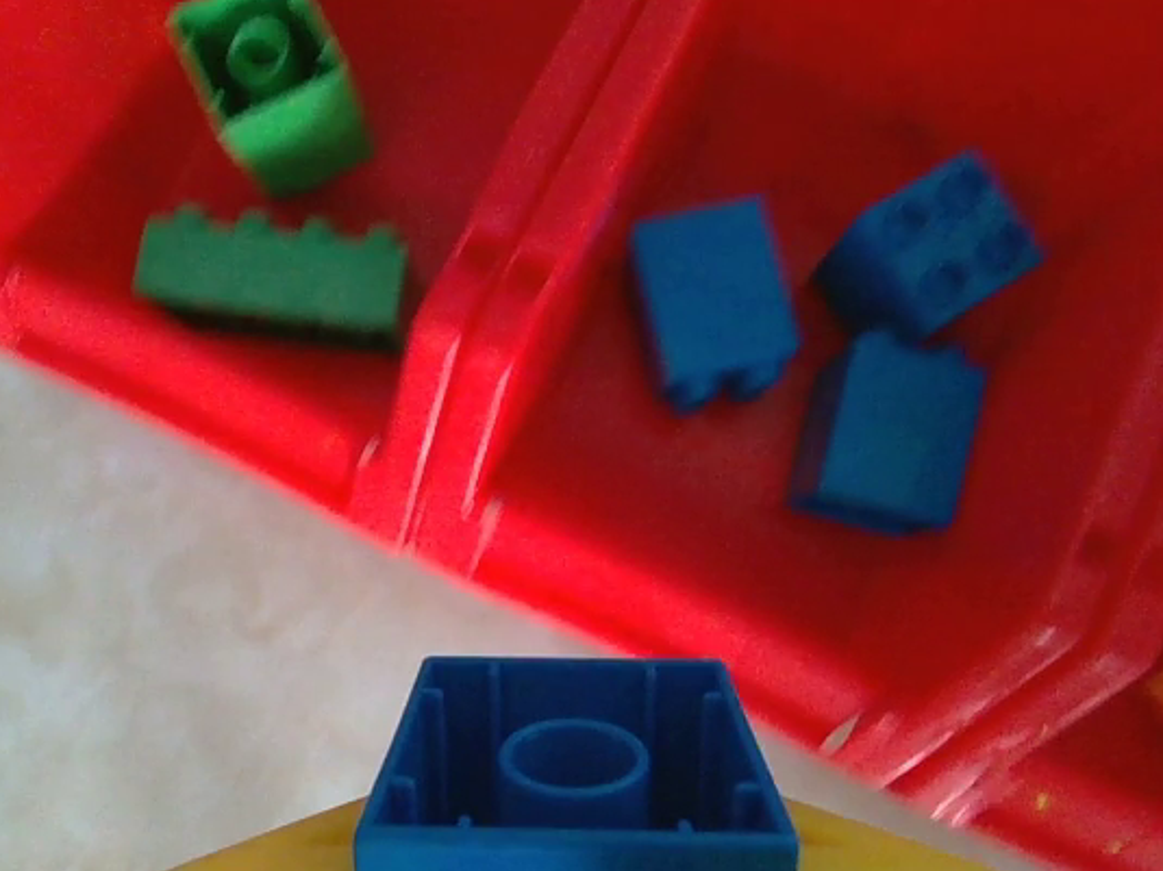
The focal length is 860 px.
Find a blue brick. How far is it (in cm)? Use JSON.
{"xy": [579, 843], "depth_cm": 6.1}
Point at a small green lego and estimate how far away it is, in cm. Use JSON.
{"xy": [259, 51], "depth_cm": 19.9}
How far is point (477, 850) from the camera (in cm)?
6.1
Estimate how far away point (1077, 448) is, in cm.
16.0
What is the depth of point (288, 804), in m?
0.221
